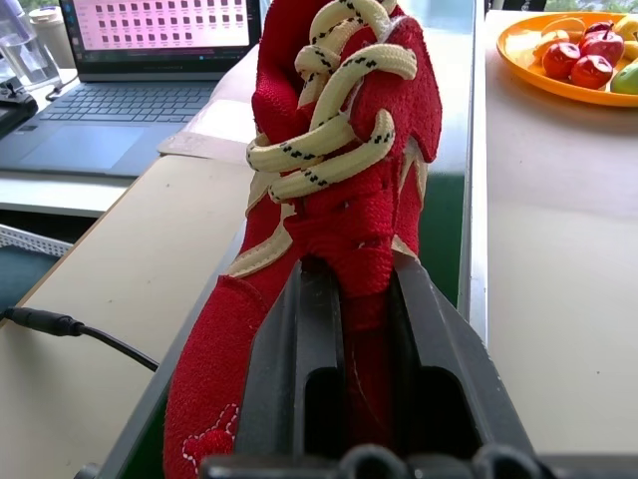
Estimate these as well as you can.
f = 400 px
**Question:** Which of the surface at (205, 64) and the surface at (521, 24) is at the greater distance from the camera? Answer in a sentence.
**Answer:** Of the surface at (205, 64) and the surface at (521, 24), the one sitting further away is the surface at (205, 64).

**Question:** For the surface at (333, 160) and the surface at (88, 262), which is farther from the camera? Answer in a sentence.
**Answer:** Between the surface at (333, 160) and the surface at (88, 262), the one lying at greater depth is the surface at (88, 262).

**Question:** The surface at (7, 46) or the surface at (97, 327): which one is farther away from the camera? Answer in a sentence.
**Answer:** Of the surface at (7, 46) and the surface at (97, 327), the more distant from the viewpoint is the surface at (7, 46).

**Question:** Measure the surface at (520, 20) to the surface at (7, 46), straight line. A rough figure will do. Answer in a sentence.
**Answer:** The surface at (520, 20) and the surface at (7, 46) sit about 27 inches from each other.

